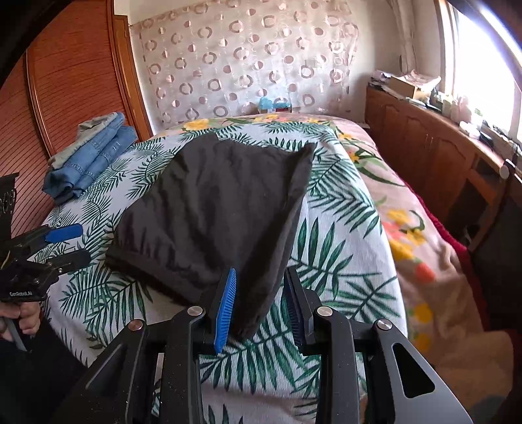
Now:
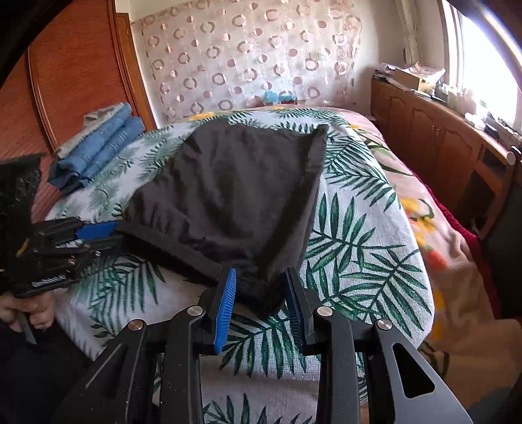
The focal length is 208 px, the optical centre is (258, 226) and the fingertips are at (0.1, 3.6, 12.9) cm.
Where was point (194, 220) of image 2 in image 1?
[180, 247]
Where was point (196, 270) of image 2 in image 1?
[181, 295]
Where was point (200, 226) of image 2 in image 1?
[185, 253]
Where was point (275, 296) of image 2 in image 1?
[249, 319]
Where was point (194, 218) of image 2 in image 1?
[180, 244]
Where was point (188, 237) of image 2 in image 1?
[174, 264]
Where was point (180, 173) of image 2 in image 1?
[168, 194]
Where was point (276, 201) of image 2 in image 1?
[257, 225]
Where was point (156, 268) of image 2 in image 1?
[145, 289]
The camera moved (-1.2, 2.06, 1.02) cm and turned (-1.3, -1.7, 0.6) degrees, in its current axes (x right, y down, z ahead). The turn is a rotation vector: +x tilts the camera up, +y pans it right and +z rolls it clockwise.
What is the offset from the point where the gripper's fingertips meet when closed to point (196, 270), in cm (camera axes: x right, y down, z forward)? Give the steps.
In image 1: (181, 295)
Lens distortion: too large to triangulate
Depth ≈ 15.2 cm
Right of the camera ≈ -4.8 cm
Down from the camera ≈ 3.4 cm
Offset = (right, down, depth) - fingertips = (-4.8, 3.4, 15.2) - (0.1, 3.6, 12.9) = (-4.9, -0.2, 2.3) cm
Between the fingers? no
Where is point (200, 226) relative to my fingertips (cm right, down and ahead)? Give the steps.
In image 1: (185, 253)
Lens distortion: small
With the camera's turn undone = (185, 253) rotated by (1.3, 1.7, -0.6) degrees = (192, 249)
Parallax in y = 249 - 226 = 23 px
Pixels from centre = 249 - 226 = 23 px
Depth = (focal length * move down - pixels from centre * move ahead) / parallax = (208 * 2.06 - 23 * 1.02) / 23 = (428.48 - 23.46) / 23 = 405.02 / 23 = 17.6 cm
Right of the camera ≈ -5.1 cm
Down from the camera ≈ 0.0 cm
Offset = (right, down, depth) - fingertips = (-5.1, 0.0, 17.6) - (0.1, 3.6, 12.9) = (-5.2, -3.6, 4.7) cm
Between the fingers? no
